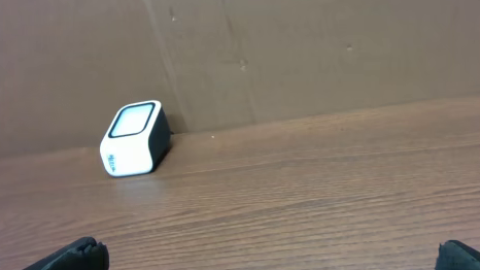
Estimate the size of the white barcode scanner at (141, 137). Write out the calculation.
Actual size ≈ 11.9 cm
Endpoints: (100, 148), (168, 130)
Apparent size = √((168 − 100)² + (148 − 130)²) = 70 px
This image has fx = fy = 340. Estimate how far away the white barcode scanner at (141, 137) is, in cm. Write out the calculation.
Depth = focal length × actual size ÷ apparent size = 340 × 11.9 ÷ 70 = 57.8 cm
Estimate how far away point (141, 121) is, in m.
0.58
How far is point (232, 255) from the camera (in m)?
0.35
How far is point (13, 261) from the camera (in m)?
0.42
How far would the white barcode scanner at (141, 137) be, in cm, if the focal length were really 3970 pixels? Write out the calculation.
Depth = focal length × actual size ÷ apparent size = 3970 × 11.9 ÷ 70 = 674.9 cm
